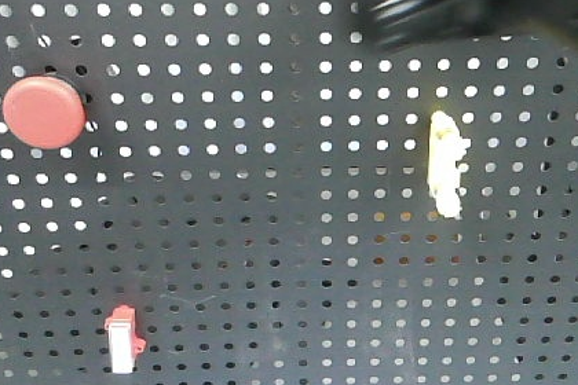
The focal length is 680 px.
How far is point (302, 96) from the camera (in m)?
0.367
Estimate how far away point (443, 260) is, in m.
0.415
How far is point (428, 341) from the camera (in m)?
0.440
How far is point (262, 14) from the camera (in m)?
0.344
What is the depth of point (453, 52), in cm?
35.8
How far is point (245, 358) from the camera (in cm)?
44.4
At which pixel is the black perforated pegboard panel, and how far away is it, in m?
(172, 209), 0.391 m
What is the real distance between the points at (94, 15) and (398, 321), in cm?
25.5
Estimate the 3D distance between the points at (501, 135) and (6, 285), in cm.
30.8
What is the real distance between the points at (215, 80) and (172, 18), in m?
0.038
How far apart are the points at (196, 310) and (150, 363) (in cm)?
5.6
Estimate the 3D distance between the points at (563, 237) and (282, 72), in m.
0.198
